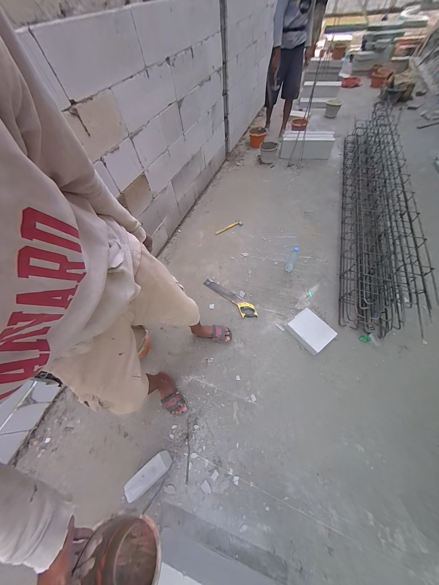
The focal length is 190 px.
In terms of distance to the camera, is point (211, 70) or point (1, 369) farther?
point (211, 70)

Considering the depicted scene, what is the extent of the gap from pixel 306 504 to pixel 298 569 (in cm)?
20.8

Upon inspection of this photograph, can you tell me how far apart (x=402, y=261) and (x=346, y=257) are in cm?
37.9

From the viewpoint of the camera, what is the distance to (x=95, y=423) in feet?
3.714

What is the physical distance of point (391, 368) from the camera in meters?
1.157

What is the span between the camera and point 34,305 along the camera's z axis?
0.195m

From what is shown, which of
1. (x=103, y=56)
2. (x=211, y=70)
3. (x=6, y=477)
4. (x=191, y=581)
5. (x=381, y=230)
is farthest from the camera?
(x=211, y=70)

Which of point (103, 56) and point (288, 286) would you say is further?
point (288, 286)

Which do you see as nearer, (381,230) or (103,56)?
(103,56)

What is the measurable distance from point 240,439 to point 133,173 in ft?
5.684

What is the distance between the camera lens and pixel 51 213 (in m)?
0.185

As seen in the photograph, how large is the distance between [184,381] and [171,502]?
539 mm

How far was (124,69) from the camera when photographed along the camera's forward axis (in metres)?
0.998

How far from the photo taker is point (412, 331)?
119.1 cm

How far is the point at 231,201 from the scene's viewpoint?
7.115 ft

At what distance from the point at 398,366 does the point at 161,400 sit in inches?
57.75

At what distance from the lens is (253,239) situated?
182.6 centimetres

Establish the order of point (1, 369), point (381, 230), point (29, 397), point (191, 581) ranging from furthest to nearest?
point (381, 230)
point (29, 397)
point (191, 581)
point (1, 369)

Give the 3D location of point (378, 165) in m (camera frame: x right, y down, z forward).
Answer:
(1.678, -1.342, 1.969)

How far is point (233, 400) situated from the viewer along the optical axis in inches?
44.33

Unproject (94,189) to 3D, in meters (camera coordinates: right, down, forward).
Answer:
(-0.254, -0.210, 0.381)

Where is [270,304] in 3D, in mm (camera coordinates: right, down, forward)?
(396, 94, 1449)

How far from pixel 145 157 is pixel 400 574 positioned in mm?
2455
